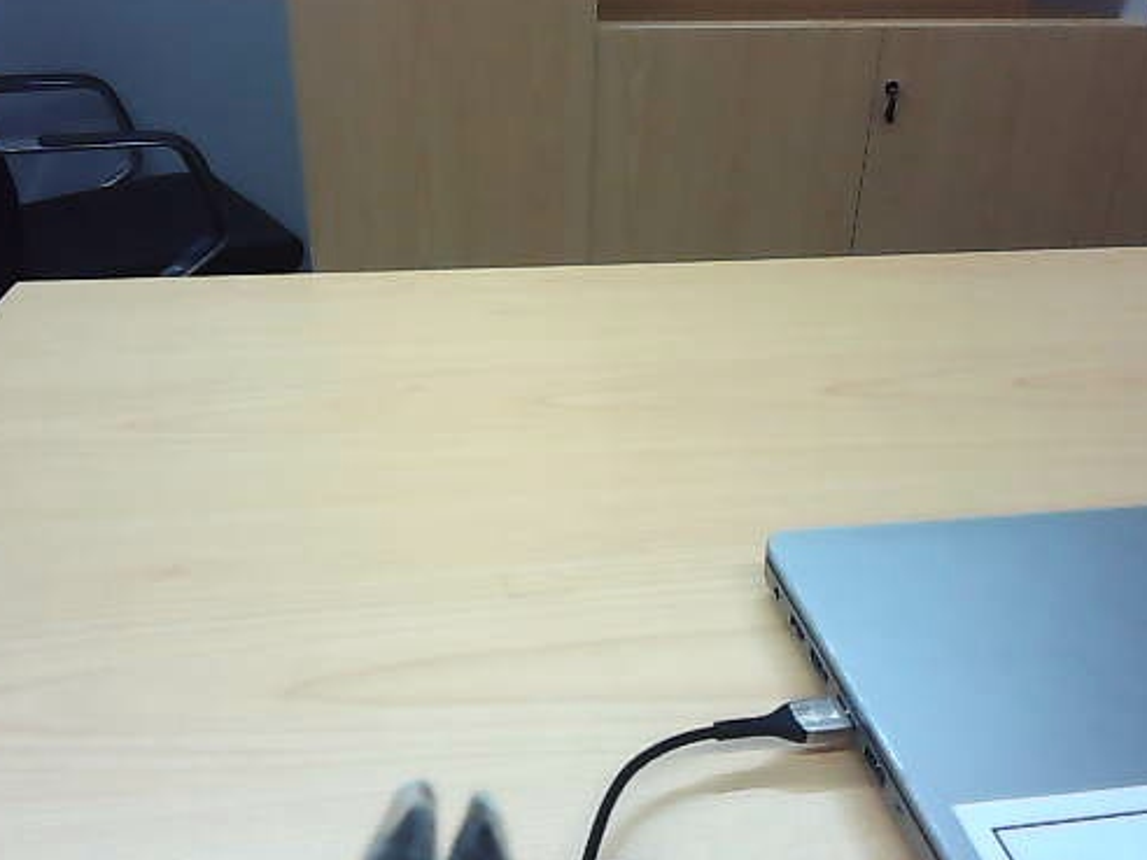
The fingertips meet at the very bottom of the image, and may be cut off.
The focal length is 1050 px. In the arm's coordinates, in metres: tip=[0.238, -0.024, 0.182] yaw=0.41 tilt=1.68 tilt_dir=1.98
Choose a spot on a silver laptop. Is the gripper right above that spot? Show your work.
Silver laptop: at (1052, 674)
Spot straight below the gripper: below the image
Gap right in the image: about 0.159 m
Gap up in the image: about 0.198 m
Image right, in the arm's axes = (cos(yaw), sin(yaw)) = (cos(0.41), sin(0.41)) = (0.917, 0.399)
Image up, in the arm's axes = (-sin(yaw), cos(yaw)) = (-0.399, 0.917)
Move = gap right * image right + gap up * image up = 0.159 * (0.917, 0.399) + 0.198 * (-0.399, 0.917) = (0.067, 0.245) m
Goal = tip + move = (0.238, -0.024) + (0.067, 0.245) = (0.305, 0.221) m
Distance to move = sqrt(0.067^2 + 0.245^2) = 0.254 m
Lined up (within 0.02 m)? 0.254 >= 0.02, so no
